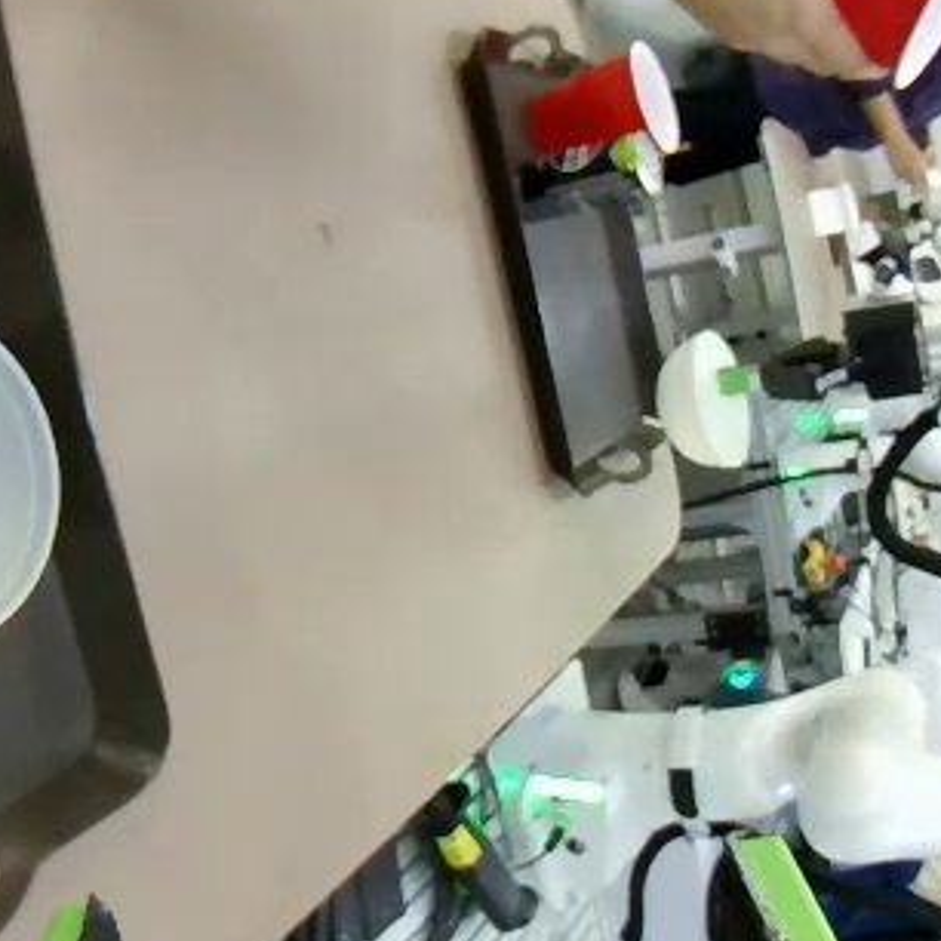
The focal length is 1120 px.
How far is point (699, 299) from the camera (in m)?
3.544
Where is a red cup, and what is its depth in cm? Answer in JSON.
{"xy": [622, 96], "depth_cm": 88.1}
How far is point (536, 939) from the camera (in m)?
1.088
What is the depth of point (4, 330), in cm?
43.8
